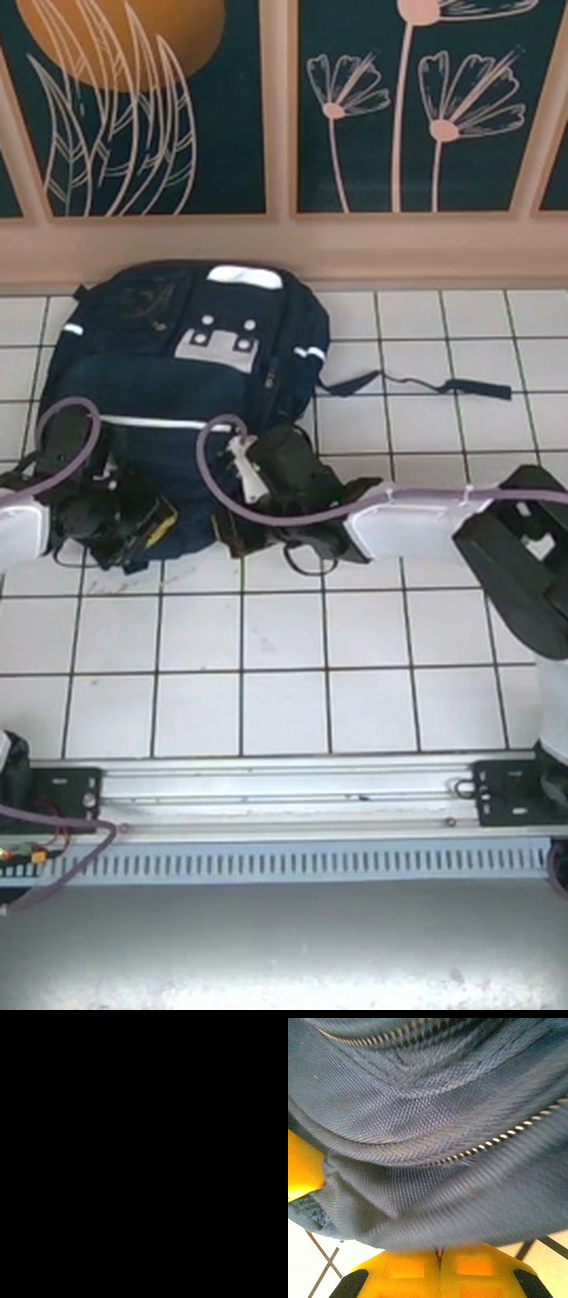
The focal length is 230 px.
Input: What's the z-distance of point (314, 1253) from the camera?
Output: 0.176 metres
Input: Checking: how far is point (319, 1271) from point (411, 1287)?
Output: 0.145 metres
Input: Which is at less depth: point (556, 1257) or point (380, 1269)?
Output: point (380, 1269)
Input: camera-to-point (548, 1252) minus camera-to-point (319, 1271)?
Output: -0.066 metres
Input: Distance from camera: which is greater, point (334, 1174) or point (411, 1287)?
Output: point (334, 1174)
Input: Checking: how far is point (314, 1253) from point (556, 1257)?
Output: 0.165 metres
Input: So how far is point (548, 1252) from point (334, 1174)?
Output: 0.103 metres
